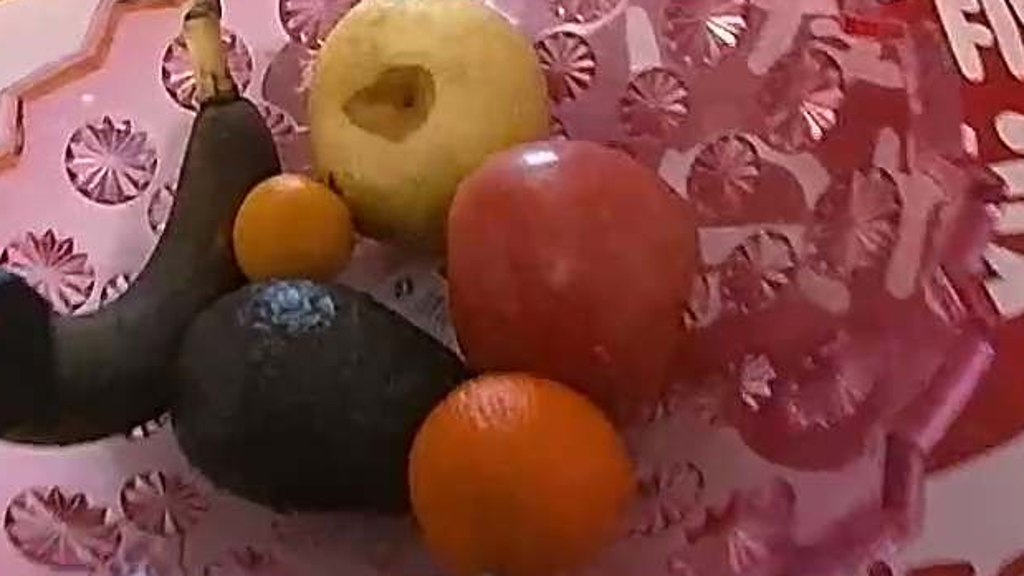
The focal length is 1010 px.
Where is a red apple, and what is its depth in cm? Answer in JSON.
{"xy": [574, 255], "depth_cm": 21.2}
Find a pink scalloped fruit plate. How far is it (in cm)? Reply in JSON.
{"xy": [703, 38], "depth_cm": 28.0}
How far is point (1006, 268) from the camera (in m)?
0.275
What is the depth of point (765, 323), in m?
0.244
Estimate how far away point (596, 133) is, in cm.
30.0
